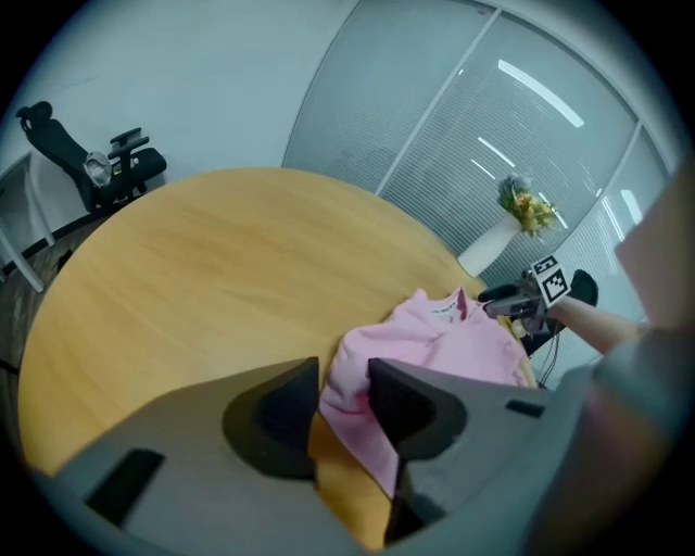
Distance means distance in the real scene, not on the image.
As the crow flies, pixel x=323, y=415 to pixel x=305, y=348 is 5.2 centimeters.
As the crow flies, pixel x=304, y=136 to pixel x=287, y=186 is 144.4 centimeters.
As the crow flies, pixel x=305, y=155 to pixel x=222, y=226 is 154.5 centimeters.
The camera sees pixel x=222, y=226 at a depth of 14.9 centimeters.
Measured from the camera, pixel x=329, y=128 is 103.3 centimeters away.
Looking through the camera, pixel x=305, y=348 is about 11.5 centimeters away.
